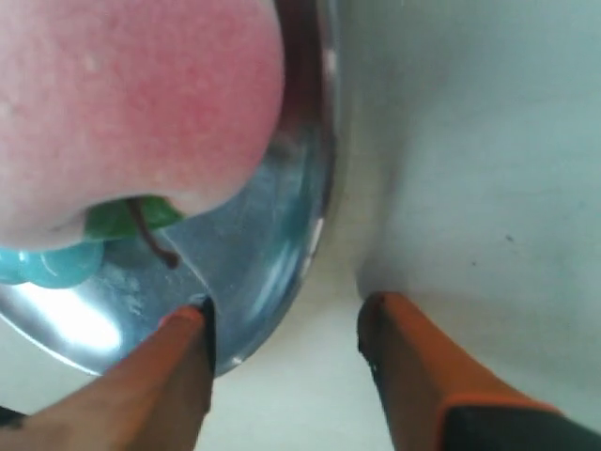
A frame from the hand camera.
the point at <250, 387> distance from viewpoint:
0.18 m
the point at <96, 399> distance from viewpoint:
0.07 m
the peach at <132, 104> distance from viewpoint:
0.08 m
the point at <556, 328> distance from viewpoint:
0.11 m
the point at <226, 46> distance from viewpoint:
0.08 m
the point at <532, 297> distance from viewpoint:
0.11 m
